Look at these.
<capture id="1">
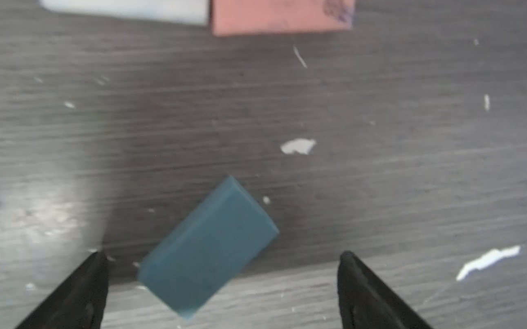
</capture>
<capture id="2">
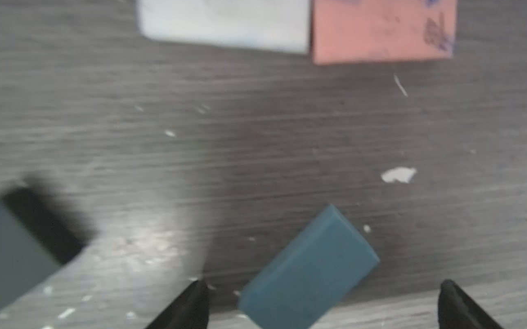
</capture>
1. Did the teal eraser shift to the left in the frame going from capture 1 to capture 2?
no
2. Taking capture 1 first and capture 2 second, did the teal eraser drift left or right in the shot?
right
